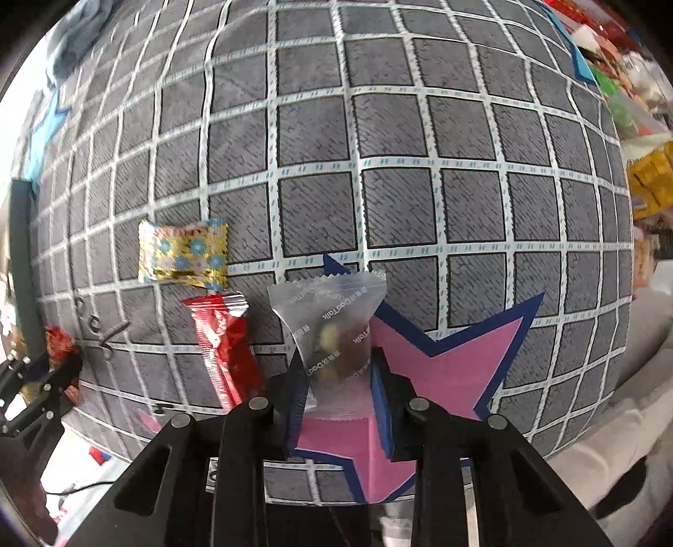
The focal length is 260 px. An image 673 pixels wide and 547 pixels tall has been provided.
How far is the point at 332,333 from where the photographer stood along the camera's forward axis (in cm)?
10.9

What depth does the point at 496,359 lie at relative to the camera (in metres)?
0.145

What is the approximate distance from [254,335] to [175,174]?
109 mm

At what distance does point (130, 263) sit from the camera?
0.131 m

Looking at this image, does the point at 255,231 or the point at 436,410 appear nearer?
the point at 436,410

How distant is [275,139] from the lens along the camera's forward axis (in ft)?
0.404

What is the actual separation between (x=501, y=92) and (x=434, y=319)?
0.166 meters

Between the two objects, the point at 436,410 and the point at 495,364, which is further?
the point at 495,364

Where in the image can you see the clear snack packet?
[333,333]

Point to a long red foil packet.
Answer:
[222,344]

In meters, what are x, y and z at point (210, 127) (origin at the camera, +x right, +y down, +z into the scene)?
(-0.076, -0.095, 0.120)

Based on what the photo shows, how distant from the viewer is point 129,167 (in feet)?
0.388

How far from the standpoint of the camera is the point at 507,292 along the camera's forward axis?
0.453 ft

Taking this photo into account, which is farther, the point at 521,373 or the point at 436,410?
the point at 521,373

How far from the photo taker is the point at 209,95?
11.5 cm

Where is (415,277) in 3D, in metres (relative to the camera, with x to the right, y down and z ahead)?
(0.042, -0.005, 0.136)

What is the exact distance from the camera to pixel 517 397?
151mm

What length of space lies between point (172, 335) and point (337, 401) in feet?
0.361

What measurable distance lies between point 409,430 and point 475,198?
0.417 feet
